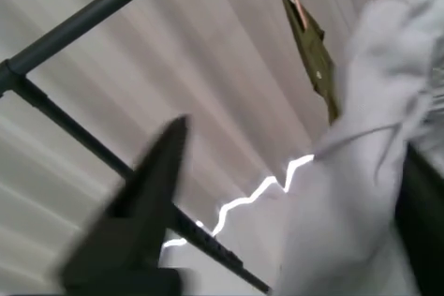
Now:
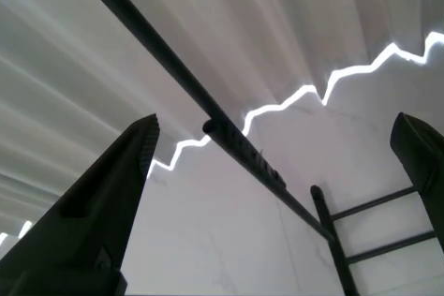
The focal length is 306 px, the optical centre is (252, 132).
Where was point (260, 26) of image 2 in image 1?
[220, 135]
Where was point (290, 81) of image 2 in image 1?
[254, 175]
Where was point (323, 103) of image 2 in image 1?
[285, 190]
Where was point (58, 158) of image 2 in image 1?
[44, 273]
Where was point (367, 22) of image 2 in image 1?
[306, 121]
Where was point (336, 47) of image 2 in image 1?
[287, 142]
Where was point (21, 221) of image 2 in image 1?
out of view
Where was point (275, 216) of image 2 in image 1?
out of view
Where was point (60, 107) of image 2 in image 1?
[50, 222]
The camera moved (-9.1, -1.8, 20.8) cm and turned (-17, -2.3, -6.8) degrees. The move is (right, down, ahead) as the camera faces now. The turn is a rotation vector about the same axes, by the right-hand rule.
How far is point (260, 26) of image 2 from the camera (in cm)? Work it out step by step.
Same point in image 1: (220, 135)
Lens distortion: small
Without the rotation = (220, 135) rotated by (17, 2.3, 6.8) degrees = (237, 39)
Parallax in x = 237 - 260 = -23 px
Pixels from centre = 237 - 252 = -15 px
Depth = (focal length · move right - pixels from centre · move ahead) / parallax = (306 · (-9.1) - (-15) · 20.8) / (-23) = (-2784.6 - (-312)) / (-23) = -2472.6 / (-23) = 107.5 cm
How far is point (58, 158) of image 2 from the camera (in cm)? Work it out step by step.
Same point in image 1: (44, 273)
Lens distortion: small
Without the rotation = (44, 273) rotated by (17, 2.3, 6.8) degrees = (67, 150)
Parallax in x = 67 - 58 = 9 px, too small to triangulate
Depth ≈ 133.8 cm
